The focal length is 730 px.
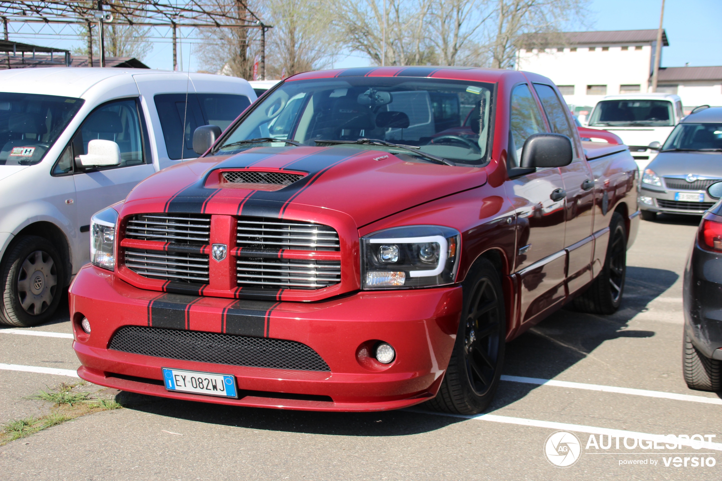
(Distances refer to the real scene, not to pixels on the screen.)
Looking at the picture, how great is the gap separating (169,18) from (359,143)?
28.4 m

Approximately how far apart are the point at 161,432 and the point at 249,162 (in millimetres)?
1448

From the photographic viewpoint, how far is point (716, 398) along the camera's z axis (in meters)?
4.34

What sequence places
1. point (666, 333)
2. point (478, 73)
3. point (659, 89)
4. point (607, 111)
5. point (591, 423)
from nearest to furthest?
1. point (591, 423)
2. point (478, 73)
3. point (666, 333)
4. point (607, 111)
5. point (659, 89)

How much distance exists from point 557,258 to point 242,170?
2.22 m

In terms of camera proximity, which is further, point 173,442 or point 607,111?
point 607,111

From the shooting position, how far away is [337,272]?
3.29 metres

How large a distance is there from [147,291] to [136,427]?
0.70 m

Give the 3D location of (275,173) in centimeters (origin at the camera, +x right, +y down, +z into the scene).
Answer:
(-43, -34, 367)

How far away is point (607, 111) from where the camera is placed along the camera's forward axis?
54.0 feet

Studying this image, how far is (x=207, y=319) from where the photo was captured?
3295 millimetres

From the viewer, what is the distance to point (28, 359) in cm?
483

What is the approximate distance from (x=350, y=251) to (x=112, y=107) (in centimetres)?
400

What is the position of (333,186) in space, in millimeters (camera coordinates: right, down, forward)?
(-130, -258, 3520)

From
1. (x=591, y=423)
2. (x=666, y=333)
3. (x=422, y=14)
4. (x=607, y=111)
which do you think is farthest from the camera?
(x=422, y=14)

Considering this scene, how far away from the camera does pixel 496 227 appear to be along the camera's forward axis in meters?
3.83

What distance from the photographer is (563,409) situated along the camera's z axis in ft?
13.4

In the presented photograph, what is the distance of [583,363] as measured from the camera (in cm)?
498

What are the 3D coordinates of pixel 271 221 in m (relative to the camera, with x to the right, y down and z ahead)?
(-0.41, -0.09, 3.35)

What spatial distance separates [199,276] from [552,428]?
195 centimetres

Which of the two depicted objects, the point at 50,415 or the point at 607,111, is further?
the point at 607,111

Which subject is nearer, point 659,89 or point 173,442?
point 173,442

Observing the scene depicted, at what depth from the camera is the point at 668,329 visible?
599 centimetres
